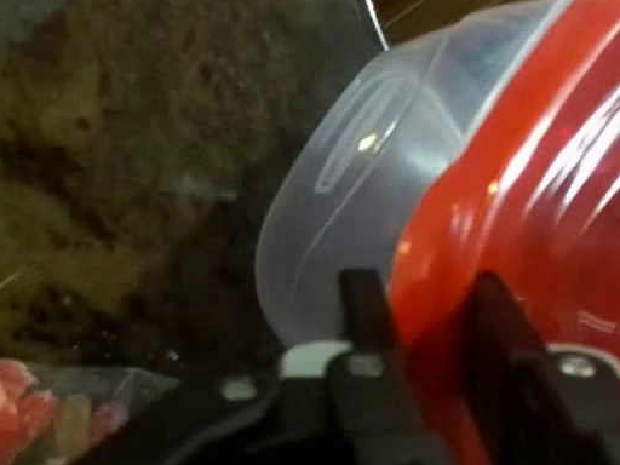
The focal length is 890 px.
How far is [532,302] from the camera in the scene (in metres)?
0.185

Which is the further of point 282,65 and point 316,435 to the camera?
point 282,65

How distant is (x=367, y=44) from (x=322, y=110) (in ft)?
0.084

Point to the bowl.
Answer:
(362, 187)

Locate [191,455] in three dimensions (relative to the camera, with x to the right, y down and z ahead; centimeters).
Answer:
(-1.4, 2.7, 10.5)

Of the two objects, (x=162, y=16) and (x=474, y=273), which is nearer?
(x=474, y=273)

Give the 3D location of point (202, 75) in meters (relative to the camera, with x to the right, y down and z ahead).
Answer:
(-0.028, -0.041, 0.231)

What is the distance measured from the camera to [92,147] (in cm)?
21.4

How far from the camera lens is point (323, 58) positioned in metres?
0.259

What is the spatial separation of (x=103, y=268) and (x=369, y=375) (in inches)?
4.58

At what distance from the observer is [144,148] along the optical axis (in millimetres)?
224

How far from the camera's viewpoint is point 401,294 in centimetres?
15.5

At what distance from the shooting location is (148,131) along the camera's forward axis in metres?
0.224

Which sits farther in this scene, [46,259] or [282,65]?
[282,65]

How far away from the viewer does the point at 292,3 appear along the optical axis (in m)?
0.246

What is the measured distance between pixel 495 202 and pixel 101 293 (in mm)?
111

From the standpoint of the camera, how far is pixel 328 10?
0.255 meters

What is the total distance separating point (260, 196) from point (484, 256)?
0.348ft
